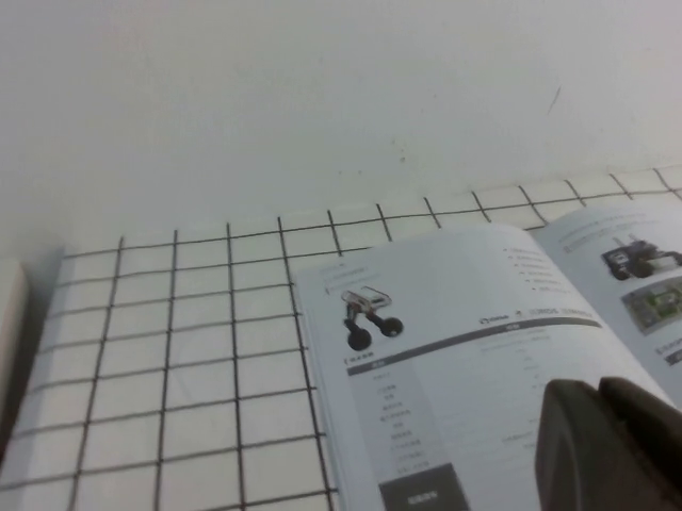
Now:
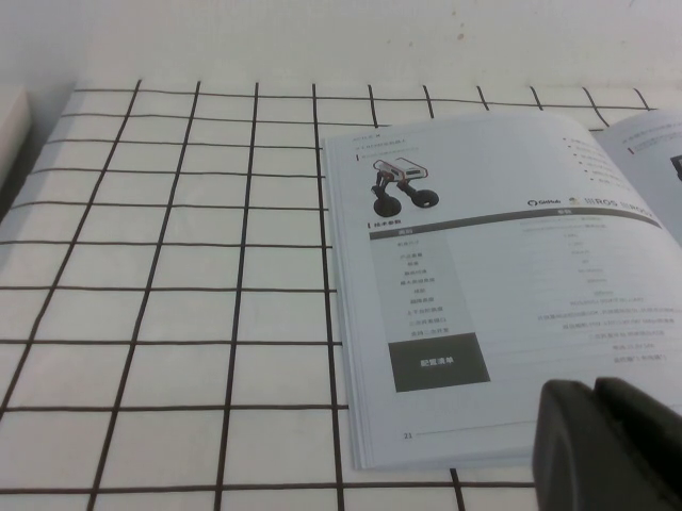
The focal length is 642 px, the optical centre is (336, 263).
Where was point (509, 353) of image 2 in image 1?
[482, 479]
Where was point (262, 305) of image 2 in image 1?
[262, 460]
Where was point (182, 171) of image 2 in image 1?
[173, 329]
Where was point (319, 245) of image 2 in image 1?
[304, 387]
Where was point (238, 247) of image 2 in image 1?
[233, 402]
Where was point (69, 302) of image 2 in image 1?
[94, 488]
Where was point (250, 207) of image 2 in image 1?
[239, 357]
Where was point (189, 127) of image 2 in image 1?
[173, 280]
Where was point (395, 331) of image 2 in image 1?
[383, 470]
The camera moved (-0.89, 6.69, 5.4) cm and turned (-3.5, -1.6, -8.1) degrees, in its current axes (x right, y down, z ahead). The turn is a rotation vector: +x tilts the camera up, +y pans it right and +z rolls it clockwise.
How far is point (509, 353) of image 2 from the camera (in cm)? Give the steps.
In image 1: (482, 479)
Lens distortion: small
Without the rotation = (482, 479) rotated by (3.5, 1.6, 8.1) degrees = (469, 457)
Shift in y = 457 − 353 = 104 px
Pixels from centre = 457 − 263 = 194 px
Depth = (focal length × move down − pixels from centre × move ahead) / shift = (642 × 6.69 − 194 × 5.4) / 104 = (4294.98 − 1047.6) / 104 = 3247.38 / 104 = 31.2 cm
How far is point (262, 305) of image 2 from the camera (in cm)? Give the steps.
In image 1: (262, 460)
Lens distortion: small
Without the rotation = (262, 460) rotated by (3.5, 1.6, 8.1) degrees = (257, 407)
Shift in y = 407 − 305 = 102 px
Pixels from centre = 407 − 263 = 144 px
Depth = (focal length × move down − pixels from centre × move ahead) / shift = (642 × 6.69 − 144 × 5.4) / 102 = (4294.98 − 777.6) / 102 = 3517.38 / 102 = 34.5 cm
